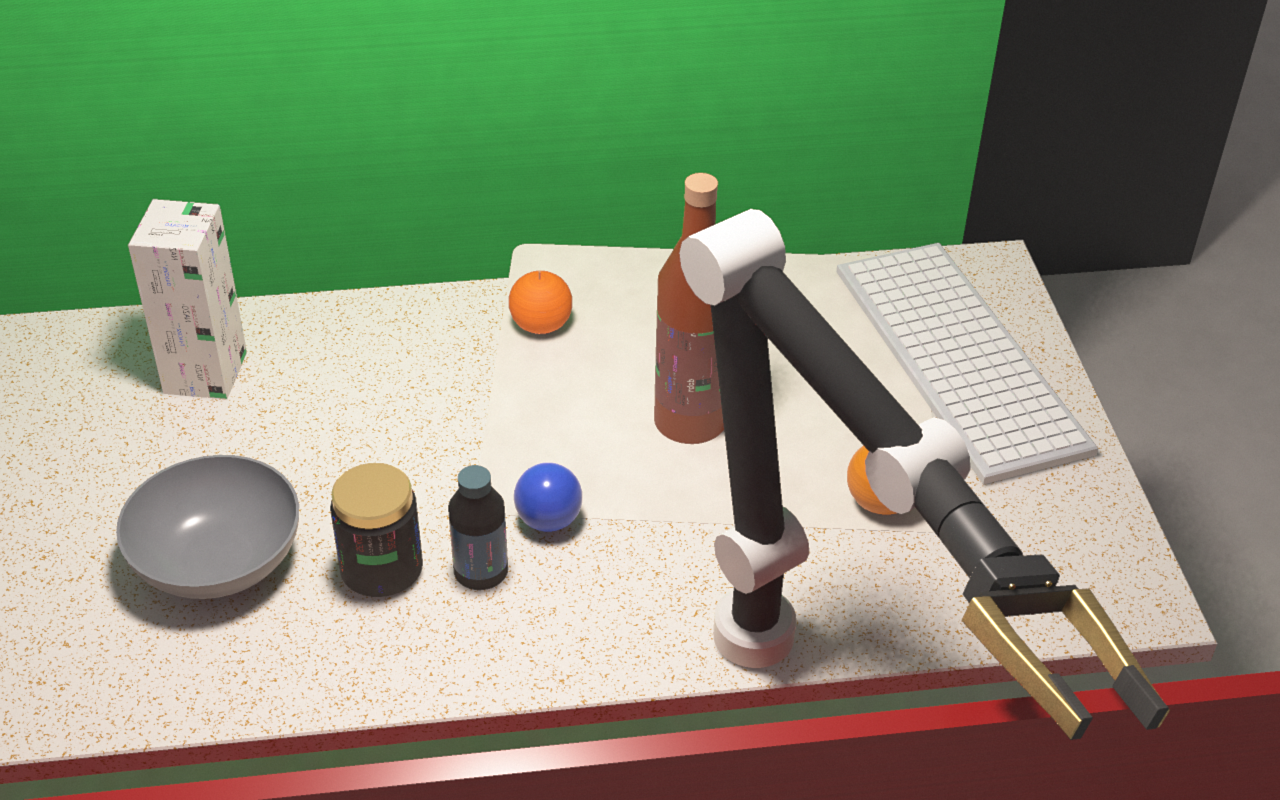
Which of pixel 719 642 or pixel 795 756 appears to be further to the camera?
pixel 719 642

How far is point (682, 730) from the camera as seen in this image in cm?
234.9

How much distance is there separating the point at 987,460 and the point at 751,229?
0.520 m

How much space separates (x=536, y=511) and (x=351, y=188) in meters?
0.652

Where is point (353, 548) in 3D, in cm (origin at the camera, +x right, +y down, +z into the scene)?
(-26.0, 13.5, 156.8)

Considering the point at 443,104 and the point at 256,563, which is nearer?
the point at 256,563

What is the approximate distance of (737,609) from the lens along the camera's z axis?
5.056 feet

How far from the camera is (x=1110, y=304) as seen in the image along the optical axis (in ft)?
9.925

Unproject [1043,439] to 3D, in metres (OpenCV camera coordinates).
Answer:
(0.411, 0.040, 1.760)

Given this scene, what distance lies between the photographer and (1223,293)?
120.15 inches

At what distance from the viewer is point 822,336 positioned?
4.398 feet

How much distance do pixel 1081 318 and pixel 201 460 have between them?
1.793 m

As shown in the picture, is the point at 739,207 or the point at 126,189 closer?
the point at 126,189

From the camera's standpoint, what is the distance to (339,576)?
64.37 inches

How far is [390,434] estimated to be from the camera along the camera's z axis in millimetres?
1777

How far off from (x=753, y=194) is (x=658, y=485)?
60.3 centimetres

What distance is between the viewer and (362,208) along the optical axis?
2138 mm
